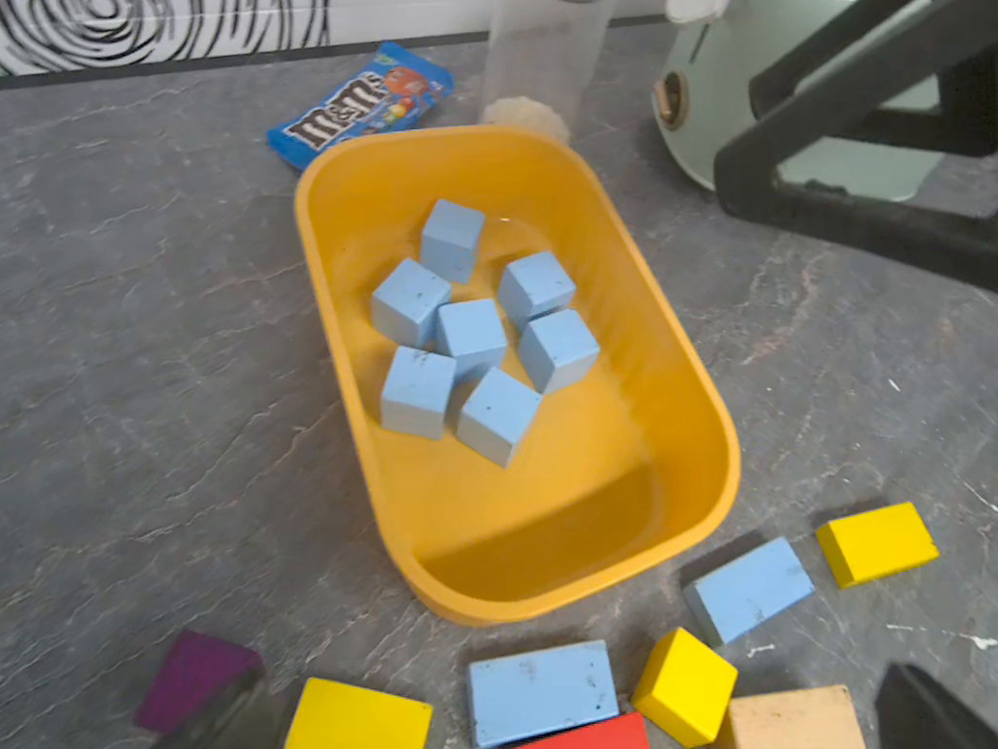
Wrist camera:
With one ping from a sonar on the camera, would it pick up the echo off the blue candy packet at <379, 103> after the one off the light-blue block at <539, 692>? Yes
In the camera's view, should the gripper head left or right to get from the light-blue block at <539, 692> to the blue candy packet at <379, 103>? Left
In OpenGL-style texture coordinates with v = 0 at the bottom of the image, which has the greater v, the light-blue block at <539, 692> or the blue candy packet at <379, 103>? The blue candy packet
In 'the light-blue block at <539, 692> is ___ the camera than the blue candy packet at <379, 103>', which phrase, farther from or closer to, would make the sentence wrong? Farther from
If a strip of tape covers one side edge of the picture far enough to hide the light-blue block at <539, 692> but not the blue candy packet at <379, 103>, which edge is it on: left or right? Right
